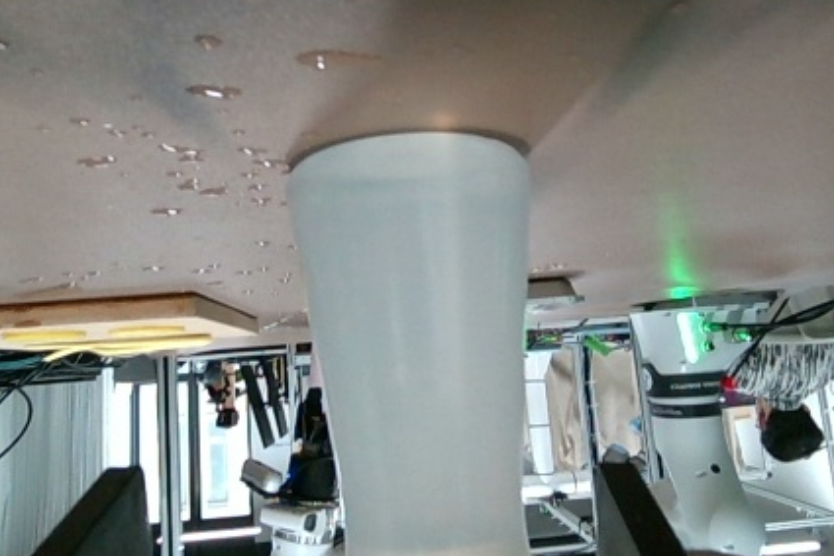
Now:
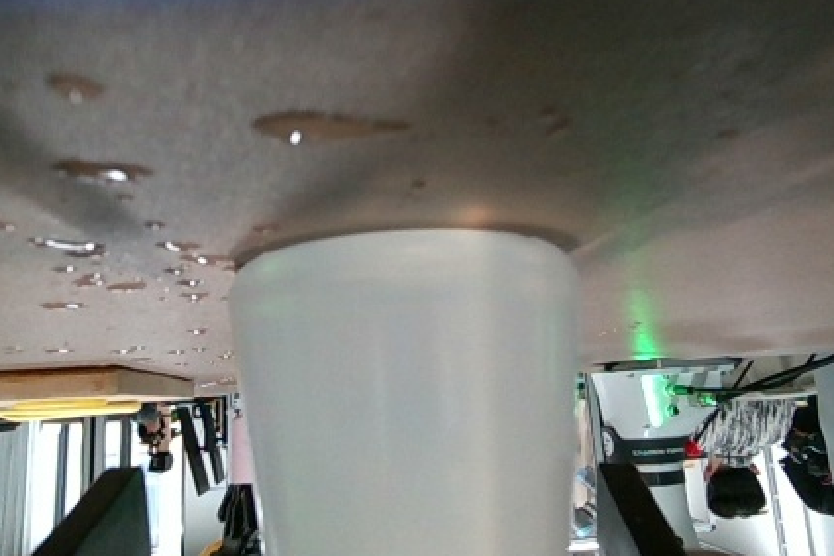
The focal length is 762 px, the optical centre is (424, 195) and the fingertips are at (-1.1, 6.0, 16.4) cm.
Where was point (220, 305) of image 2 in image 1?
[280, 212]
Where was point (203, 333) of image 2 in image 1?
[266, 245]
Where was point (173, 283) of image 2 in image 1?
[246, 188]
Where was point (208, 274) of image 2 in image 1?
[271, 177]
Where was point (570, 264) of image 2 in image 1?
[524, 165]
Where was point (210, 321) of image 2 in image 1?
[272, 230]
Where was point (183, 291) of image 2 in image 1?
[253, 196]
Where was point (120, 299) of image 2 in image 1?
[208, 205]
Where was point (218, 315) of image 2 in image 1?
[278, 223]
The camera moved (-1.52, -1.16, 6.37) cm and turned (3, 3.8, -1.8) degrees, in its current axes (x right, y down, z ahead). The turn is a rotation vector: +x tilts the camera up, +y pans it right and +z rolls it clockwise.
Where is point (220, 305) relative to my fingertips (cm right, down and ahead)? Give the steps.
In image 1: (280, 212)
Lens distortion: small
With the camera's turn undone = (280, 212) rotated by (-3, -3.8, 1.8) degrees = (225, 247)
Parallax in y = 247 − 305 = -58 px
Pixels from centre = 247 − 195 = 52 px
Depth = (focal length × move down − pixels from centre × move ahead) ÷ parallax = (762 × (-1.16) − 52 × 6.37) ÷ (-58) = (-883.92 − 331.24) ÷ (-58) = -1215.16 ÷ (-58) = 21.0 cm
Right of the camera = (x − centre x) × depth ÷ focal length = (220 − 424) × 21.0 ÷ 762 = -5.6 cm
Down from the camera = (y − centre y) × depth ÷ focal length = (305 − 195) × 21.0 ÷ 762 = 3.0 cm
Offset = (right, down, depth) − fingertips = (-5.6, 3.0, 21.0) − (-1.1, 6.0, 16.4) = (-4.5, -3.0, 4.6) cm
Between the fingers? no
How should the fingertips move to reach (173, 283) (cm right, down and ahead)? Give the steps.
In image 1: (246, 188)
Lens distortion: small
With the camera's turn undone = (246, 188) rotated by (-3, -3.8, 1.8) degrees = (191, 222)
Parallax in y = 222 − 283 = -61 px
Pixels from centre = 222 − 195 = 27 px
Depth = (focal length × move down − pixels from centre × move ahead) ÷ parallax = (762 × (-1.16) − 27 × 6.37) ÷ (-61) = (-883.92 − 171.99) ÷ (-61) = -1055.91 ÷ (-61) = 17.3 cm
Right of the camera = (x − centre x) × depth ÷ focal length = (173 − 424) × 17.3 ÷ 762 = -5.7 cm
Down from the camera = (y − centre y) × depth ÷ focal length = (283 − 195) × 17.3 ÷ 762 = 2.0 cm
Offset = (right, down, depth) − fingertips = (-5.7, 2.0, 17.3) − (-1.1, 6.0, 16.4) = (-4.6, -4.0, 0.9) cm
Between the fingers? no
